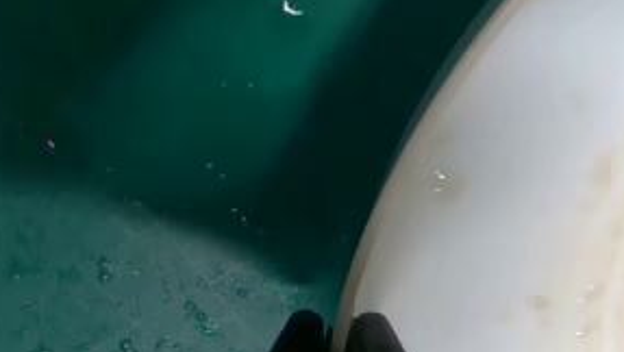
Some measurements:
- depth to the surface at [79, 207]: 9.6 cm.
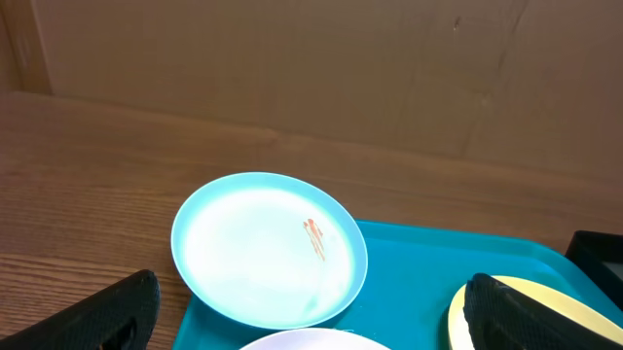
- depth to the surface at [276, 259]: 31.1 cm.
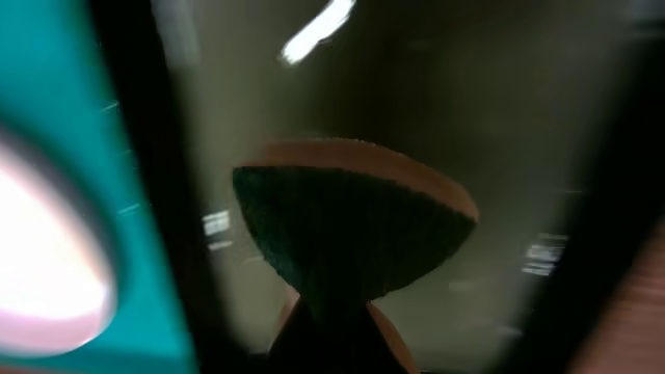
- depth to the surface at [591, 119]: 13.1 cm.
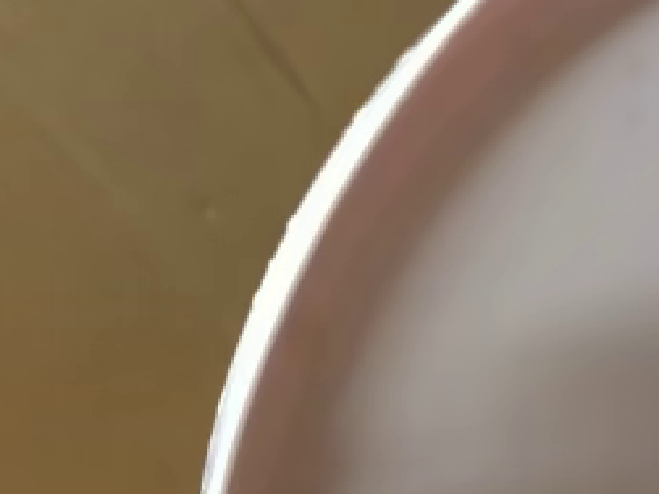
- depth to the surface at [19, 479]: 65.0 cm.
